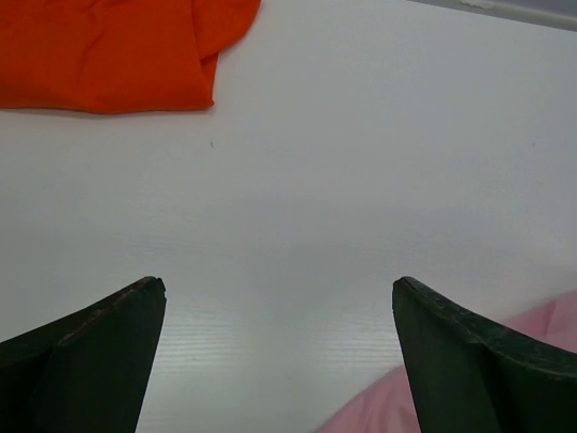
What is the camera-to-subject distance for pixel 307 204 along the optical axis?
0.401m

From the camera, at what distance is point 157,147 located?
39.9 cm

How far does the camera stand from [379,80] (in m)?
0.473

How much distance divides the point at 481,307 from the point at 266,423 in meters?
0.226

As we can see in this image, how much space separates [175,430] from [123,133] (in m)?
0.266

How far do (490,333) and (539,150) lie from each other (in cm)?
46.8

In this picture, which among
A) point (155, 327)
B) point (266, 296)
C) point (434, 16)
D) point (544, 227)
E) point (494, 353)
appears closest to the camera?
point (494, 353)

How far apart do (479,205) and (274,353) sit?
0.858 ft

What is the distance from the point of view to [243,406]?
0.325 m

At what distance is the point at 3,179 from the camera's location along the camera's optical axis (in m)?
0.364

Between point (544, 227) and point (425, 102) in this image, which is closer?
point (544, 227)

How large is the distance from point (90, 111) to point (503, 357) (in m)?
0.408

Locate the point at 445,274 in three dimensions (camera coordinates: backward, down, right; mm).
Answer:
(-396, 56, 150)

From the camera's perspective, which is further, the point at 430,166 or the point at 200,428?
the point at 430,166

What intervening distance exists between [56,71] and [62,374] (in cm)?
36.9

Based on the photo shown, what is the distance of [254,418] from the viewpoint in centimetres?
32.3

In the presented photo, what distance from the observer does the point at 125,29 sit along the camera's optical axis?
0.409 metres

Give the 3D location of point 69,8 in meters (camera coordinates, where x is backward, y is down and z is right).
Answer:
(-0.413, -0.200, -0.210)

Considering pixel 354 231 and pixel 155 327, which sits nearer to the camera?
pixel 155 327

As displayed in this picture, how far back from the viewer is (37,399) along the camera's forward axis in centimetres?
7.6

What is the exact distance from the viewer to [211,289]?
357mm

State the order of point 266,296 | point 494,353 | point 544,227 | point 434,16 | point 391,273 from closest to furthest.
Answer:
point 494,353
point 266,296
point 391,273
point 544,227
point 434,16

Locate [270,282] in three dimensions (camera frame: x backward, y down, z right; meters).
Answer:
(-0.367, 0.059, -0.015)
